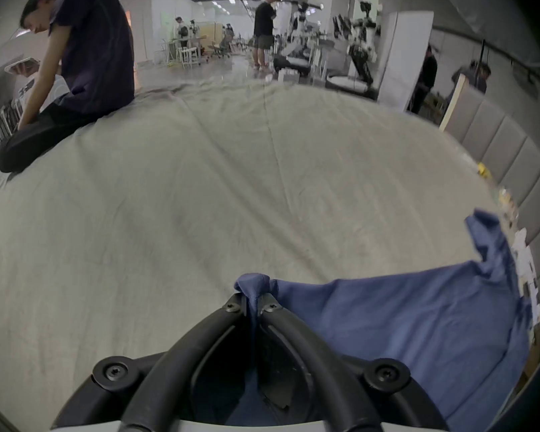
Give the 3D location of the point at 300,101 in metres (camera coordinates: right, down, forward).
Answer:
(0.092, -0.314, 0.464)

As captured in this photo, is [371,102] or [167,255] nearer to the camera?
[167,255]

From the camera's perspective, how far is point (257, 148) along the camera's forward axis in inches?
10.89

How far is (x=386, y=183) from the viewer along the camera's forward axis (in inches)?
10.73

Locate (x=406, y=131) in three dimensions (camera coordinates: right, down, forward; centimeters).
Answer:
(45.5, -27.0, 48.9)

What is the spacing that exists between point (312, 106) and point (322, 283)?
18.18 inches

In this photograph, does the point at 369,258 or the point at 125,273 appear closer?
the point at 125,273

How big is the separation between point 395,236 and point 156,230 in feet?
0.894

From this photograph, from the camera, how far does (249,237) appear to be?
0.586 feet

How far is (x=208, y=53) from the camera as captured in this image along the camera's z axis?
409.1cm

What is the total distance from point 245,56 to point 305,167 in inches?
242.83

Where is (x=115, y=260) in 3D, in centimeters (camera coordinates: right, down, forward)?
(-14.6, 4.4, 13.8)

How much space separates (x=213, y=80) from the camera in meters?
0.567

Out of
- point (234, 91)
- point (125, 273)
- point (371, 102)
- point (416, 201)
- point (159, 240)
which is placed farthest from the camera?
point (371, 102)

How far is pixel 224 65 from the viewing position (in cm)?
348.8

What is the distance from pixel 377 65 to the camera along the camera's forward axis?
2.320 metres

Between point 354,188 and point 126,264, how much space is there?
284 mm

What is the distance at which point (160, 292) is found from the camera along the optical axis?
13.2cm

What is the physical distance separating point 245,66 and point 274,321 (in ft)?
15.654

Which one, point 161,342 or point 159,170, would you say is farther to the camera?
point 159,170

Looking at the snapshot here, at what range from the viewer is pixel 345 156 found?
0.300 meters

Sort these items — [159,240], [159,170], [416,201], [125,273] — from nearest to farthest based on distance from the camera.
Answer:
1. [125,273]
2. [159,240]
3. [159,170]
4. [416,201]

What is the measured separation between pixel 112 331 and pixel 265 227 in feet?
0.561
